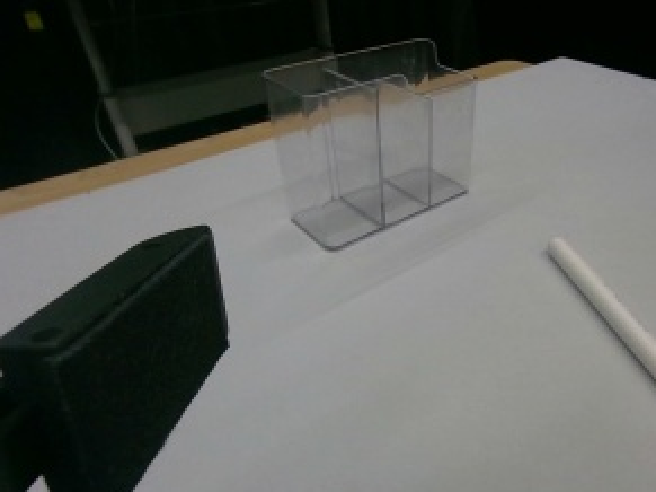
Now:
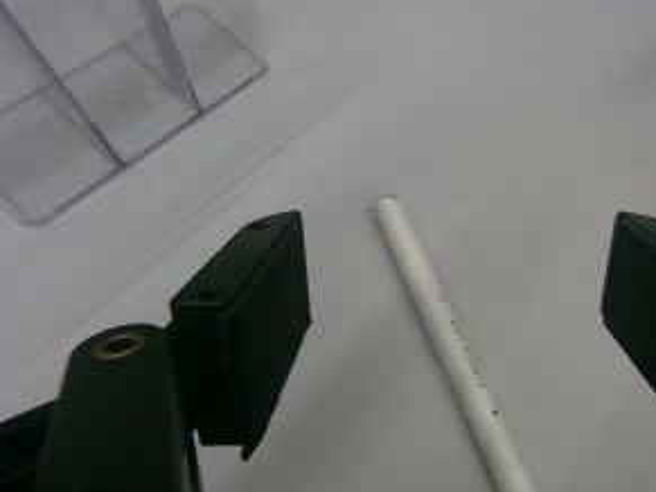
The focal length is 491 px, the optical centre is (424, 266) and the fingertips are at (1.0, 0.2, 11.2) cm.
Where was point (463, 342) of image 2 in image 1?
[625, 307]
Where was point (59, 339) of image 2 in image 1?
[342, 303]
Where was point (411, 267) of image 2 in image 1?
[580, 270]
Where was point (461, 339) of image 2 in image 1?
[623, 305]
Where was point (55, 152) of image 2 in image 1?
[345, 221]
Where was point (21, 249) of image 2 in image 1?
[323, 261]
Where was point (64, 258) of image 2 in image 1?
[345, 269]
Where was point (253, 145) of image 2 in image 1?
[461, 224]
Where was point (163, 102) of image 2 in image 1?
[406, 203]
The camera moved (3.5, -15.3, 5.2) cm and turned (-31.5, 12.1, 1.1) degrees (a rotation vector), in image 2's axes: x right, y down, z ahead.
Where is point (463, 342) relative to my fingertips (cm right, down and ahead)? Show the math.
In image 1: (625, 307)
Lens distortion: small
With the camera's turn undone = (625, 307) rotated by (31.5, -12.1, -1.1) degrees = (523, 21)
Shift in y = 21 - 342 = -321 px
Pixels from centre = 21 - 266 = -245 px
Depth = (focal length × move down - pixels from centre × move ahead) / shift = (491 × (-15.3) - (-245) × 5.2) / (-321) = (-7512.3 - (-1274)) / (-321) = -6238.3 / (-321) = 19.4 cm
Right of the camera = (x - centre x) × depth / focal length = (463 - 424) × 19.4 / 491 = 1.5 cm
Down from the camera = (y - centre y) × depth / focal length = (342 - 266) × 19.4 / 491 = 3.0 cm
Offset = (right, down, depth) - fingertips = (1.5, 3.0, 19.4) - (1.0, 0.2, 11.2) = (0.5, 2.8, 8.2) cm
Between the fingers? no
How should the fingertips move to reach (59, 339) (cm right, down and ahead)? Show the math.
In image 1: (342, 303)
Lens distortion: small
With the camera's turn undone = (342, 303) rotated by (31.5, -12.1, -1.1) degrees = (207, 8)
Shift in y = 8 - 339 = -331 px
Pixels from centre = 8 - 266 = -258 px
Depth = (focal length × move down - pixels from centre × move ahead) / shift = (491 × (-15.3) - (-258) × 5.2) / (-331) = (-7512.3 - (-1341.6)) / (-331) = -6170.7 / (-331) = 18.6 cm
Right of the camera ≈ -14.0 cm
Down from the camera ≈ 2.8 cm
Offset = (right, down, depth) - fingertips = (-14.0, 2.8, 18.6) - (1.0, 0.2, 11.2) = (-15.0, 2.6, 7.4) cm
Between the fingers? no
